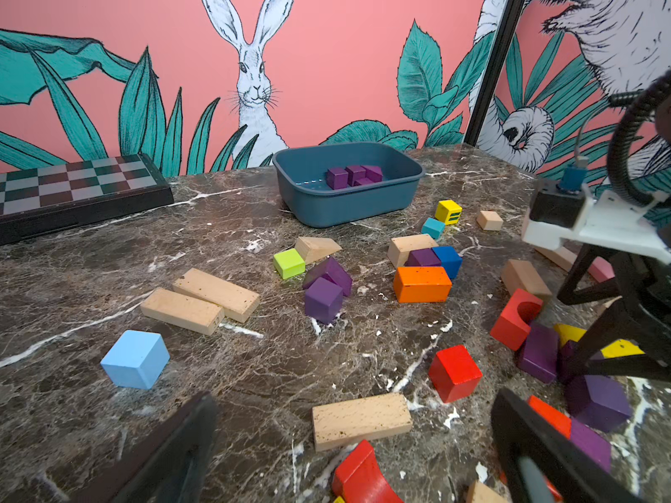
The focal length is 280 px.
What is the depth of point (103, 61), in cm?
42.2
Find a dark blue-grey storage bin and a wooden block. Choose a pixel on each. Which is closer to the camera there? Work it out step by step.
Dark blue-grey storage bin: at (321, 206), depth ~ 40.5 cm
Wooden block: at (372, 418), depth ~ 21.5 cm
Comparison: 21.5 < 40.5
Answer: wooden block
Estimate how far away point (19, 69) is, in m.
0.39
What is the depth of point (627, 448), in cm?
23.1
